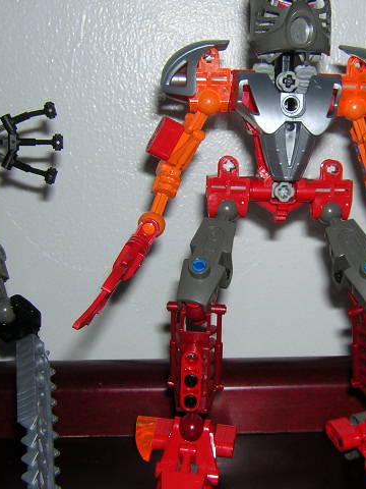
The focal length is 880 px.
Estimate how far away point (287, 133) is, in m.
0.33
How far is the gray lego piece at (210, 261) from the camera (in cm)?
34.4
